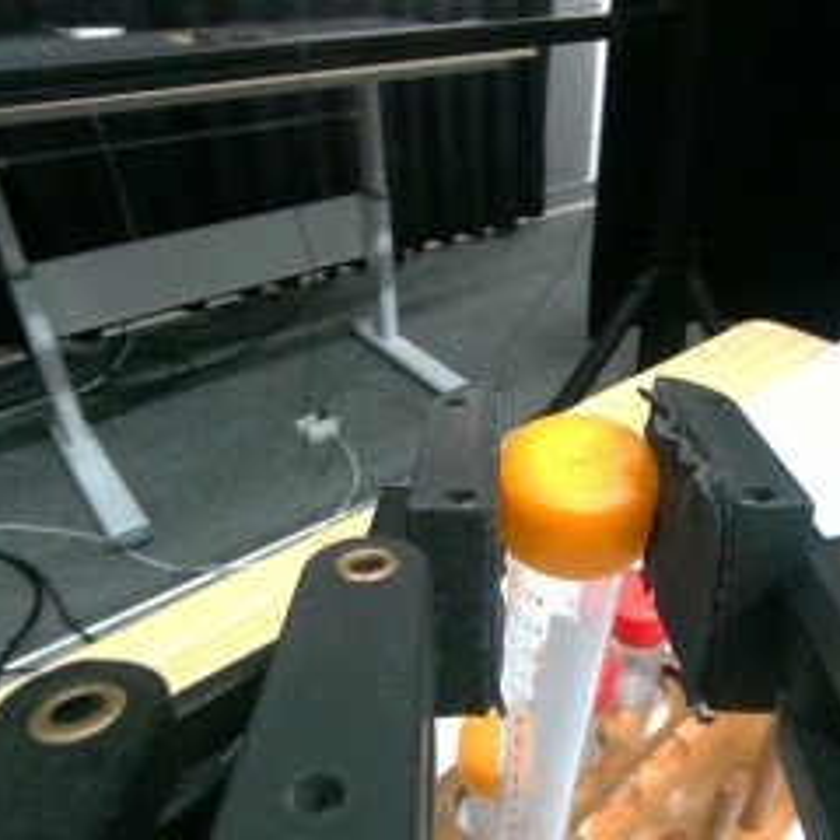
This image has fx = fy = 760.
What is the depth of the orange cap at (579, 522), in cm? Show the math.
Real size ≈ 2.0 cm
Edge pixels: (579, 418), (579, 579)
Size in the image = 579 - 418 = 161 px
Depth = focal length · real size / size in the image = 760 · 2.0 / 161 = 9.4 cm
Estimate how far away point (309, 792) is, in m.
0.05
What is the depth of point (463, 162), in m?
2.35
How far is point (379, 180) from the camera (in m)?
1.67
